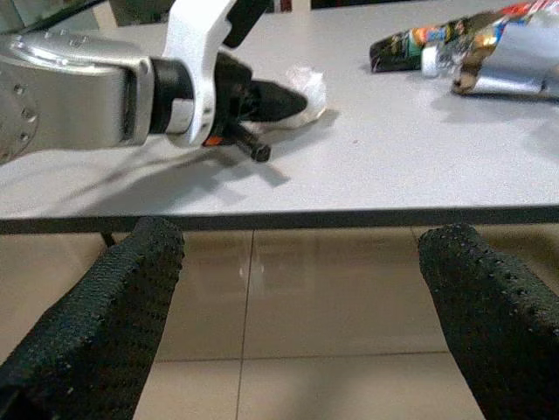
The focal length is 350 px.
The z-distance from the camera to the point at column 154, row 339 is 8.1 cm.
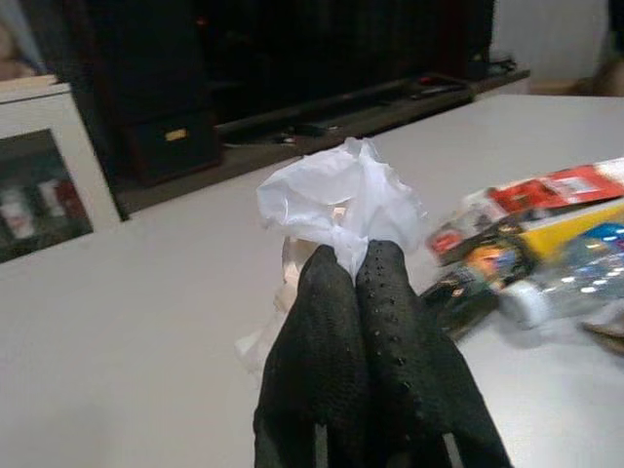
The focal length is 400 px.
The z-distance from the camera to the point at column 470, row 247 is 30.3 cm.
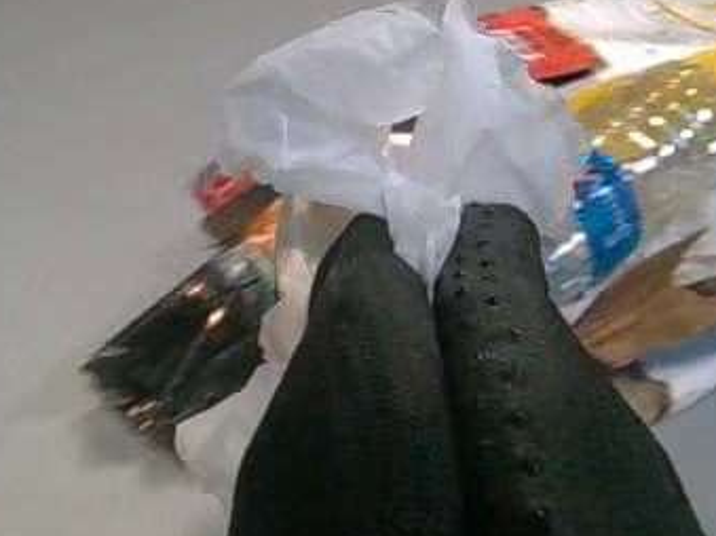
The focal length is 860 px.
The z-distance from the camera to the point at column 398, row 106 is 9.8 cm.
